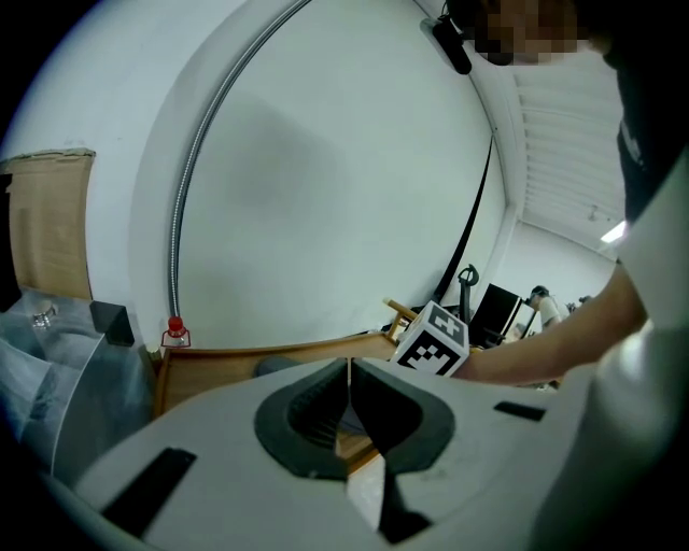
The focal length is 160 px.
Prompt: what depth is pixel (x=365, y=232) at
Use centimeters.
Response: It's 60.0 cm away.

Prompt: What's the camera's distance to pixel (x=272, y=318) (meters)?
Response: It's 0.488 m away.

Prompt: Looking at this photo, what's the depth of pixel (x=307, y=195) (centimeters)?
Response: 41.8 cm, roughly.

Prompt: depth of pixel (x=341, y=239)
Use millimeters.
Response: That's 547 mm.

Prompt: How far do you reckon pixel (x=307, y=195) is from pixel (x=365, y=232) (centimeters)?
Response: My estimate is 26.5 cm.

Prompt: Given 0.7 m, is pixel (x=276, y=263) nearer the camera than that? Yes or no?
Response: yes

